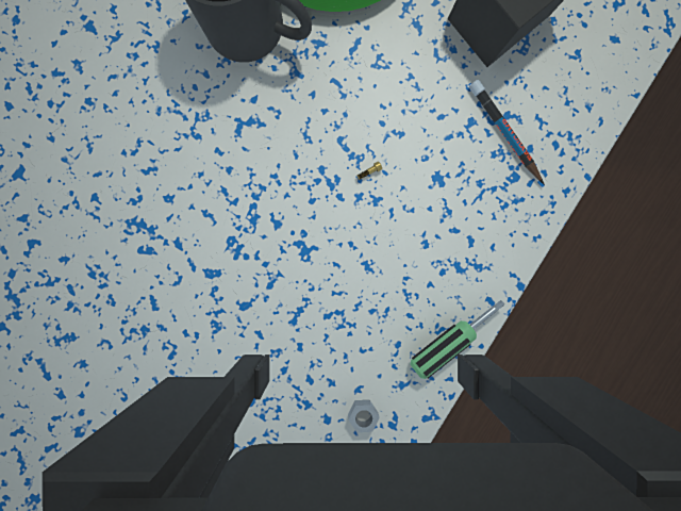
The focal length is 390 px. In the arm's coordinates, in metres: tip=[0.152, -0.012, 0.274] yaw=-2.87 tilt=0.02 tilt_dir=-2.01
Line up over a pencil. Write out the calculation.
Pencil: pixel (504, 129)
Spot straight below the gripper: (344, 299)
Error right in the image ≈ 0.153 m
Error up in the image ≈ 0.165 m
Image right, in the arm's axes = (cos(yaw), sin(yaw)) = (cos(-2.87), sin(-2.87)) = (-0.963, -0.268)
Image up, in the arm's axes = (-sin(yaw), cos(yaw)) = (0.268, -0.963)
Move = error right × image right + error up × image up = 0.153 × (-0.963, -0.268) + 0.165 × (0.268, -0.963) = (-0.103, -0.200) m
Target = tip + move = (0.152, -0.012) + (-0.103, -0.200) = (0.049, -0.212) m
Length of the move = √((-0.103)² + (-0.200)²) = 0.225 m
Lined up to begin with (within 0.02 m)? 0.225 ≥ 0.02, so no
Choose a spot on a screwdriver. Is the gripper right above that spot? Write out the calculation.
Screwdriver: pixel (449, 345)
Spot straight below the gripper: (344, 299)
Error right in the image ≈ 0.097 m
Error up in the image ≈ -0.040 m
Image right, in the arm's axes = (cos(yaw), sin(yaw)) = (cos(-2.87), sin(-2.87)) = (-0.963, -0.268)
Image up, in the arm's axes = (-sin(yaw), cos(yaw)) = (0.268, -0.963)
Move = error right × image right + error up × image up = 0.097 × (-0.963, -0.268) + (-0.040) × (0.268, -0.963) = (-0.104, 0.013) m
Target = tip + move = (0.152, -0.012) + (-0.104, 0.013) = (0.048, 0.001) m
Length of the move = √((-0.104)² + 0.013²) = 0.105 m
Lined up (within 0.02 m)? 0.105 ≥ 0.02, so no
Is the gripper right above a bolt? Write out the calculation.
Bolt: pixel (370, 170)
Spot straight below the gripper: (344, 299)
Error right in the image ≈ 0.024 m
Error up in the image ≈ 0.124 m
Image right, in the arm's axes = (cos(yaw), sin(yaw)) = (cos(-2.87), sin(-2.87)) = (-0.963, -0.268)
Image up, in the arm's axes = (-sin(yaw), cos(yaw)) = (0.268, -0.963)
Move = error right × image right + error up × image up = 0.024 × (-0.963, -0.268) + 0.124 × (0.268, -0.963) = (0.010, -0.126) m
Target = tip + move = (0.152, -0.012) + (0.010, -0.126) = (0.162, -0.138) m
Length of the move = √(0.010² + (-0.126)²) = 0.126 m
Lined up (within 0.02 m)? 0.126 ≥ 0.02, so no
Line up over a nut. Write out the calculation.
Nut: pixel (366, 424)
Spot straight below the gripper: (344, 299)
Error right in the image ≈ 0.022 m
Error up in the image ≈ -0.119 m
Image right, in the arm's axes = (cos(yaw), sin(yaw)) = (cos(-2.87), sin(-2.87)) = (-0.963, -0.268)
Image up, in the arm's axes = (-sin(yaw), cos(yaw)) = (0.268, -0.963)
Move = error right × image right + error up × image up = 0.022 × (-0.963, -0.268) + (-0.119) × (0.268, -0.963) = (-0.053, 0.109) m
Target = tip + move = (0.152, -0.012) + (-0.053, 0.109) = (0.099, 0.097) m
Length of the move = √((-0.053)² + 0.109²) = 0.121 m
Lined up to begin with (within 0.02 m)? 0.121 ≥ 0.02, so no
